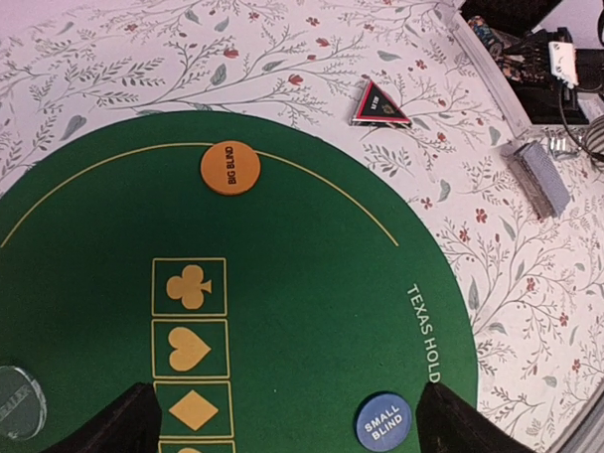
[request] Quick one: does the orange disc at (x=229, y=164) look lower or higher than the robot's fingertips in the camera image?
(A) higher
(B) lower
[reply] A
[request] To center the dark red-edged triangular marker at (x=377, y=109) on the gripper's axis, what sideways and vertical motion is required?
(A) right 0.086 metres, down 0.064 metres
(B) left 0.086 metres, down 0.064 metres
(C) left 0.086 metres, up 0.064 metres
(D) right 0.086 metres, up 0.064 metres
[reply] D
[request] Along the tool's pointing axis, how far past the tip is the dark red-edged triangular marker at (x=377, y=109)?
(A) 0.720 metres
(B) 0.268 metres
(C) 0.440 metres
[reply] B
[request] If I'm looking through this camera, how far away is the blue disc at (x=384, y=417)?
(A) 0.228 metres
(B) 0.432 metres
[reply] A
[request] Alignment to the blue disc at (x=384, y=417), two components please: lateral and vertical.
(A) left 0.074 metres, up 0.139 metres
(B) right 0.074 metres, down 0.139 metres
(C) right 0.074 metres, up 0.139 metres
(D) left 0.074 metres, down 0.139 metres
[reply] B
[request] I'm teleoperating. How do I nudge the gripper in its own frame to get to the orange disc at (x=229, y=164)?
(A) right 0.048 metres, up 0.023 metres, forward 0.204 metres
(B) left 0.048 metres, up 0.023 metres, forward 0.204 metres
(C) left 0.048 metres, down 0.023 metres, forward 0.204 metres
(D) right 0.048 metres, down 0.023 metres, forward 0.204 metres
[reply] B
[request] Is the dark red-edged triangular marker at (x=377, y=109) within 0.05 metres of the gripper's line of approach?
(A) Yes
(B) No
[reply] B
